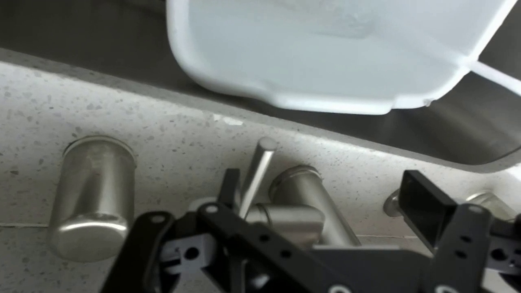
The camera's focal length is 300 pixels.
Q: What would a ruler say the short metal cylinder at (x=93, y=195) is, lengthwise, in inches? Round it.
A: About 3 in
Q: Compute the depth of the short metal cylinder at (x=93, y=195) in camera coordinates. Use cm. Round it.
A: About 17 cm
